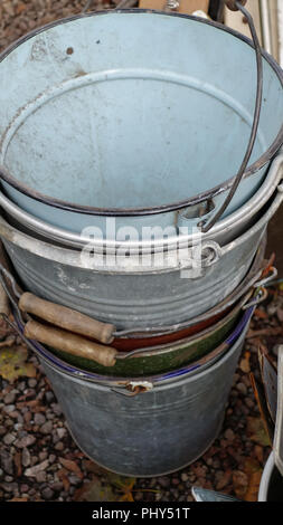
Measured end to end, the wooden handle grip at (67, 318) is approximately 4.4 inches.
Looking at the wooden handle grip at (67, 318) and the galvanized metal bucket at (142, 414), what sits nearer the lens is the wooden handle grip.
